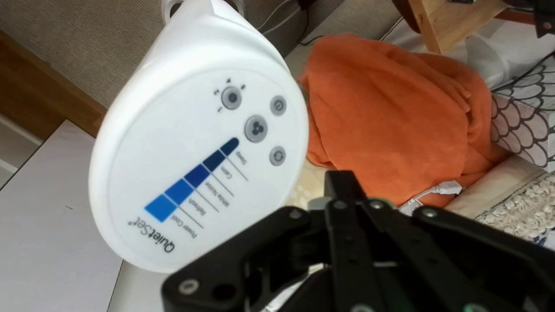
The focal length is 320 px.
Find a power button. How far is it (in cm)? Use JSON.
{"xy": [278, 105], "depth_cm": 19.6}
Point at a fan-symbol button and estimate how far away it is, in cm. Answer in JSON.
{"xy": [256, 128], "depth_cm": 18.9}
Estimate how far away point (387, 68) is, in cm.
54.5
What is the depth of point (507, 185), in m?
0.575
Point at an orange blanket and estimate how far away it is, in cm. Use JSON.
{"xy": [390, 116], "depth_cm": 52.3}
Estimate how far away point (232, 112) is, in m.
0.180
